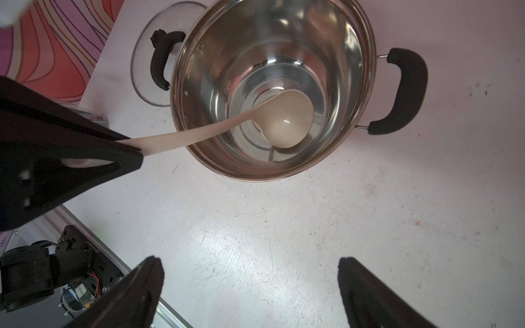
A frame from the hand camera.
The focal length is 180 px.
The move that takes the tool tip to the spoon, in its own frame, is 4.3 centimetres to the right, 2.4 centimetres up and 21.8 centimetres forward.
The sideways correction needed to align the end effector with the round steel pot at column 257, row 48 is 0.5 centimetres to the right.
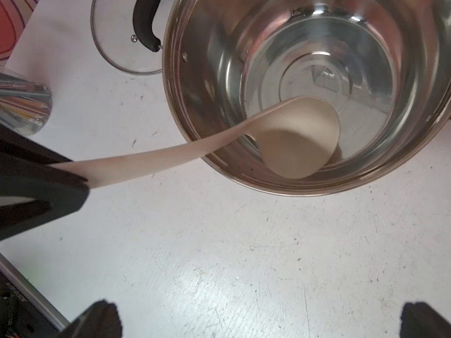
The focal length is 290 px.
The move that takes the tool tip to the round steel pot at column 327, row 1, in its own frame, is 7.1 centimetres to the right, 8.2 centimetres up and 32.4 centimetres forward.
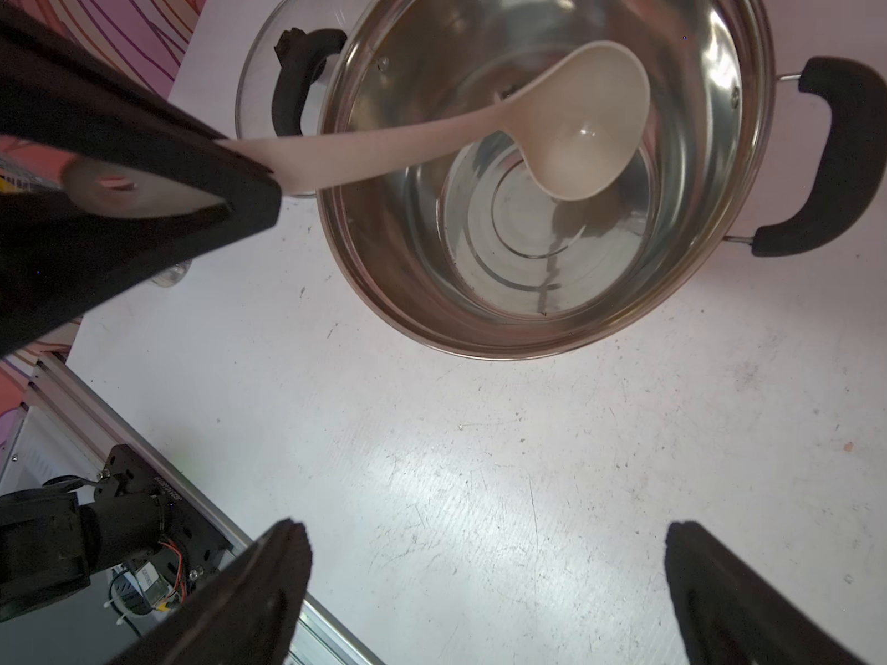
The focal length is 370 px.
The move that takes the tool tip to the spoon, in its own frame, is 5.4 centimetres to the right, 9.7 centimetres up and 22.5 centimetres forward.
